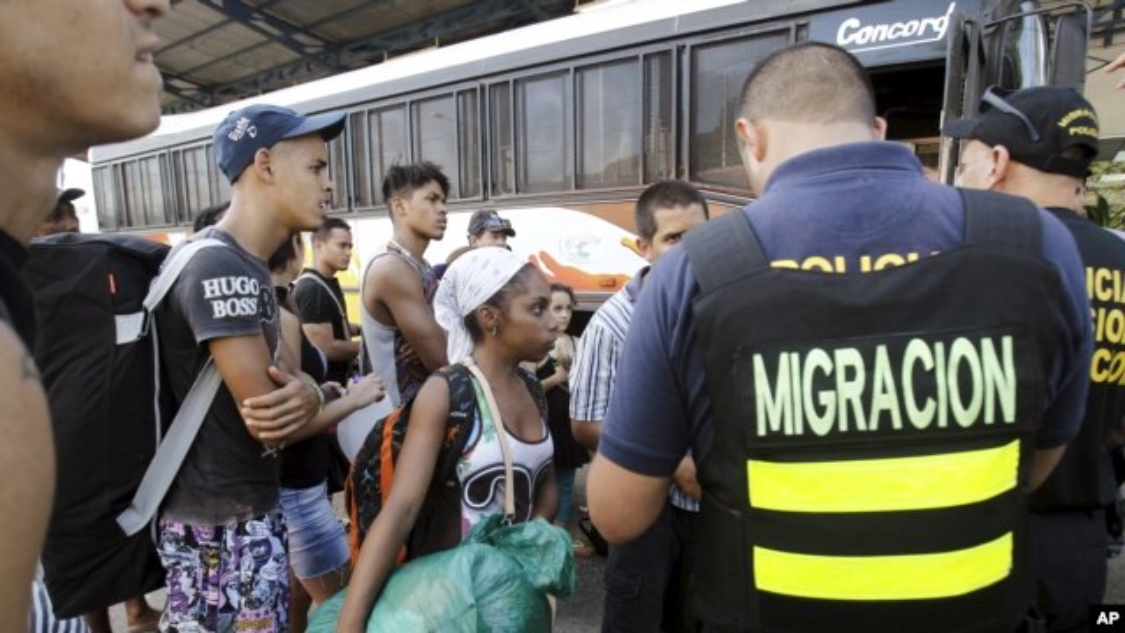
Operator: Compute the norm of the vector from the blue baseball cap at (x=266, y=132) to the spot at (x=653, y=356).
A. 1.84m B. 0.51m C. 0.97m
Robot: C
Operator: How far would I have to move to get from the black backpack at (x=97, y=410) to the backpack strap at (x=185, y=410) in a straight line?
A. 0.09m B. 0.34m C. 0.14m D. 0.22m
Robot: C
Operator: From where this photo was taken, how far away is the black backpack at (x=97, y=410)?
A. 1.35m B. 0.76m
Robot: A
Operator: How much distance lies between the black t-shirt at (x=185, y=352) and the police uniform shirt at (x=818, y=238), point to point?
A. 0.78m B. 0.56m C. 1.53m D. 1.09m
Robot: D
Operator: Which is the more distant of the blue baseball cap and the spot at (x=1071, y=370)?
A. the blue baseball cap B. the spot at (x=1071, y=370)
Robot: A
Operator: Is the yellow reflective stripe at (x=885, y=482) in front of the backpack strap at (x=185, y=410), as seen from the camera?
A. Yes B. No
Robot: A
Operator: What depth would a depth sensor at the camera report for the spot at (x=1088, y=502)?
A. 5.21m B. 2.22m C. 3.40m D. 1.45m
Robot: D
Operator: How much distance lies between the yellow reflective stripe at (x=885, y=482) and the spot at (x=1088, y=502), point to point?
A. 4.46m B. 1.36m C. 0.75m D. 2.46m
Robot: C
